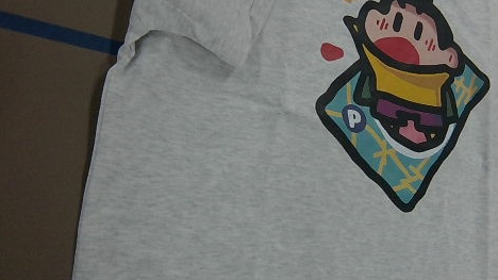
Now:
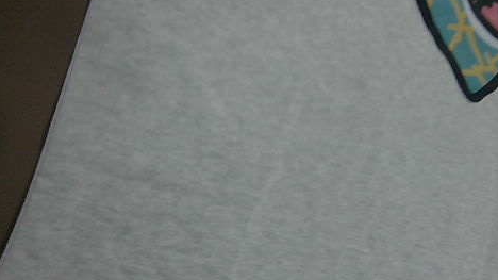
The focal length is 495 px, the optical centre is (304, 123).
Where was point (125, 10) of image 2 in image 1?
[102, 243]
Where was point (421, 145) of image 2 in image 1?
[373, 263]
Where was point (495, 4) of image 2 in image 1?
[409, 122]
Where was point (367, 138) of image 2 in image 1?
[325, 275]
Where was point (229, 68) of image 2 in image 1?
[198, 259]
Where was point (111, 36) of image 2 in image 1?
[95, 270]
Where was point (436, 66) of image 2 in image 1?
[371, 192]
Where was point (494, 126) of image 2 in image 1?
[431, 224]
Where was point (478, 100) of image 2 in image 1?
[412, 208]
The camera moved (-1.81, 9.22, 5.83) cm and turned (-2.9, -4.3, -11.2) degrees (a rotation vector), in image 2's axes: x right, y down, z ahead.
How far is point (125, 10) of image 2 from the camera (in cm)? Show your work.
Same point in image 1: (102, 243)
Lens distortion: small
Corrected for the turn = (102, 243) rotated by (2.9, 4.3, 11.2) degrees = (129, 178)
Parallax in y = 178 - 10 = 168 px
Pixels from centre = 178 - 123 = 55 px
Depth = (focal length * move down - pixels from centre * move ahead) / parallax = (495 * 9.22 - 55 * 5.83) / 168 = (4563.9 - 320.65) / 168 = 4243.25 / 168 = 25.3 cm
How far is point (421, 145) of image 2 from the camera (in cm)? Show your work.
Same point in image 1: (373, 263)
Lens distortion: small
Corrected for the turn = (373, 263) rotated by (2.9, 4.3, 11.2) degrees = (384, 252)
Parallax in y = 252 - 145 = 107 px
Pixels from centre = 252 - 123 = 129 px
Depth = (focal length * move down - pixels from centre * move ahead) / parallax = (495 * 9.22 - 129 * 5.83) / 107 = (4563.9 - 752.07) / 107 = 3811.83 / 107 = 35.6 cm
